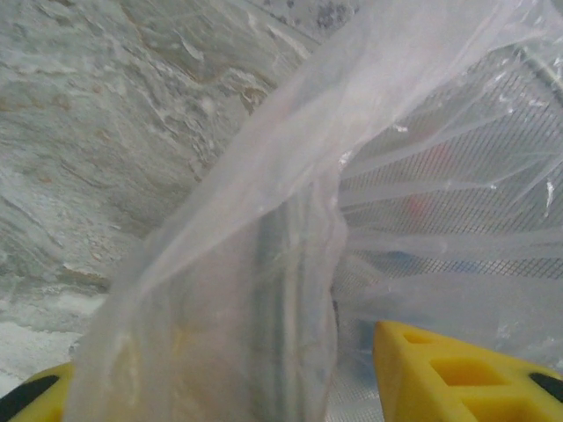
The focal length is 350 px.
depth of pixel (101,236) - 29.6 cm
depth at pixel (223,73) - 41.0 cm
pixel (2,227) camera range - 26.1 cm
